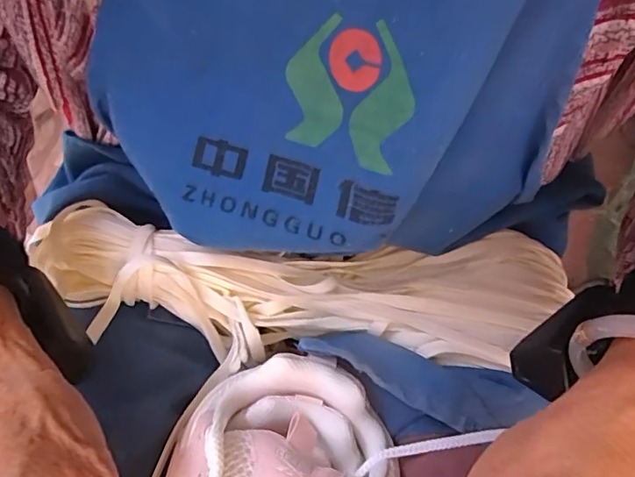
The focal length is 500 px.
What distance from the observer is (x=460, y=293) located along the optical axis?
11.98 inches

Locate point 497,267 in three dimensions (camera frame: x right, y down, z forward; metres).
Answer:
(0.114, 0.019, 0.317)

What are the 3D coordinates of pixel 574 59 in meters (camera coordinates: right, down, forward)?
(0.100, -0.070, 0.196)

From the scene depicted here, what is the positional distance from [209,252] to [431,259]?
13.8 centimetres

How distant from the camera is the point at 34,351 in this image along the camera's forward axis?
0.191m

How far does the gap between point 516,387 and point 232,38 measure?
0.744 ft

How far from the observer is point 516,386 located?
269mm

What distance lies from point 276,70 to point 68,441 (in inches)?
6.86

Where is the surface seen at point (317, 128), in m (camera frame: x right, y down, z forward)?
(0.000, -0.052, 0.237)

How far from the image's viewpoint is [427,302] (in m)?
0.296

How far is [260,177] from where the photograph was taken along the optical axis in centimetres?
25.6

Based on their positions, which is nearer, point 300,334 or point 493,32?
point 493,32

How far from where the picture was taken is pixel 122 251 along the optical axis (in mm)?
292

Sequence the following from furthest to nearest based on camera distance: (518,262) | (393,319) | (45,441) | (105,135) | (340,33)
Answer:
(105,135)
(518,262)
(393,319)
(340,33)
(45,441)

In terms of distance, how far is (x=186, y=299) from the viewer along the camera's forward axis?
29.8 cm

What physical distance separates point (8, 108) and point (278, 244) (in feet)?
0.617

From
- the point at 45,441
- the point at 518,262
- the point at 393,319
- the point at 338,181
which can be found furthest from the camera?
the point at 518,262

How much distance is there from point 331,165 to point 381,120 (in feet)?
0.119

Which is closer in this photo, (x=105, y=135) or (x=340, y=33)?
(x=340, y=33)

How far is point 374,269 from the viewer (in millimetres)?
318

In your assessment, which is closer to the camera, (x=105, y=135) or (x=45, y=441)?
(x=45, y=441)

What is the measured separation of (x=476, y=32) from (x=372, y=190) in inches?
3.10

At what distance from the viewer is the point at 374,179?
0.227 meters
